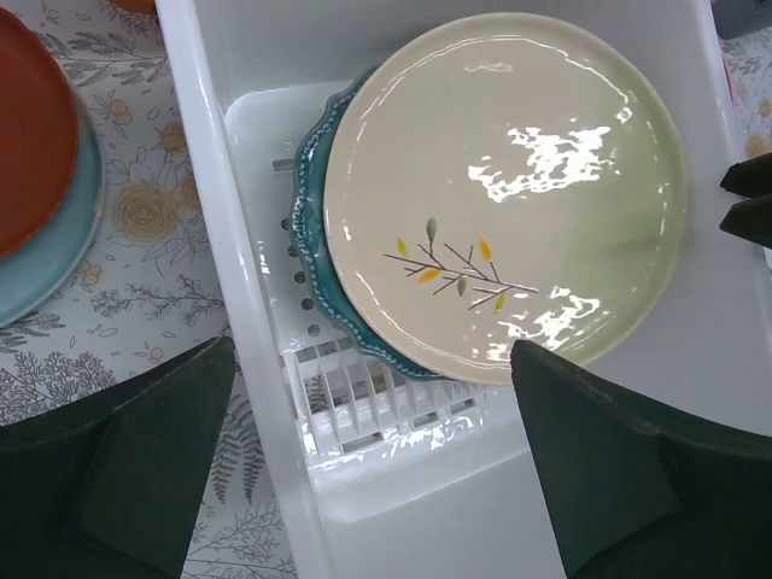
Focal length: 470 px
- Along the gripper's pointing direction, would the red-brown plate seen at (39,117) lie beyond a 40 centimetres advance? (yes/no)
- no
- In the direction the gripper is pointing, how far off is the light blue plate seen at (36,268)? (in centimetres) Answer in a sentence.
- The gripper's remaining advance to be level with the light blue plate seen at (36,268) is 10.9 centimetres.
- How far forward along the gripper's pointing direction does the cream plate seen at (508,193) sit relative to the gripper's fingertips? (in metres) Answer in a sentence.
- The forward offset of the cream plate seen at (508,193) from the gripper's fingertips along the gripper's axis is 0.136 metres.
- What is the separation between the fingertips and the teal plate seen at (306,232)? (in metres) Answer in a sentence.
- Distance from the claw tips to the teal plate seen at (306,232) is estimated at 0.128 metres.
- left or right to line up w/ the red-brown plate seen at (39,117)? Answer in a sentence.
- To grasp the red-brown plate seen at (39,117), the jaws have to slide left.
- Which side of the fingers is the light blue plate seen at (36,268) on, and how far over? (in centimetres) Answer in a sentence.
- I need to move sideways to line up with the light blue plate seen at (36,268), and the move is 20.4 centimetres to the left.
